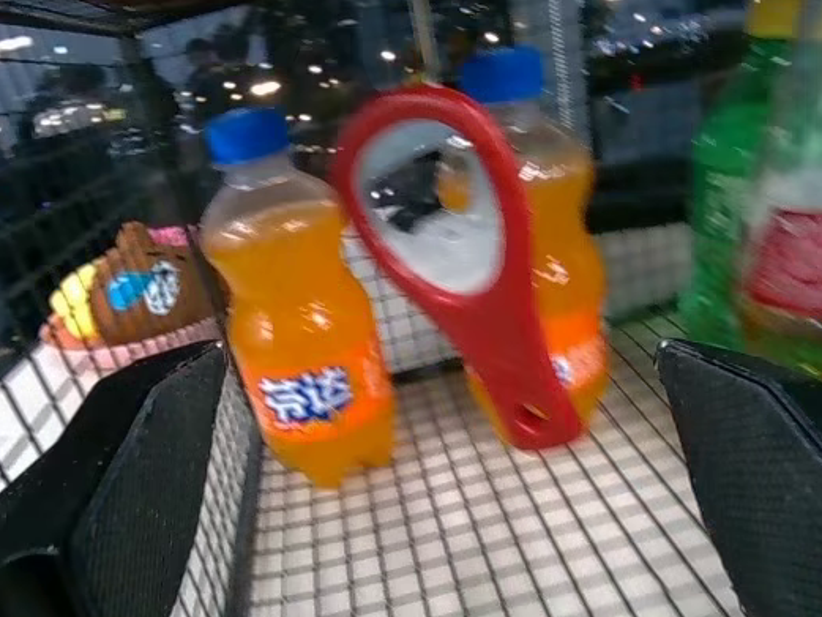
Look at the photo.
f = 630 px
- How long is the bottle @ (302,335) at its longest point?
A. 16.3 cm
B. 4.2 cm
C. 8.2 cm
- A. 16.3 cm
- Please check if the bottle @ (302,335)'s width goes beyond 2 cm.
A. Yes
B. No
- A. Yes
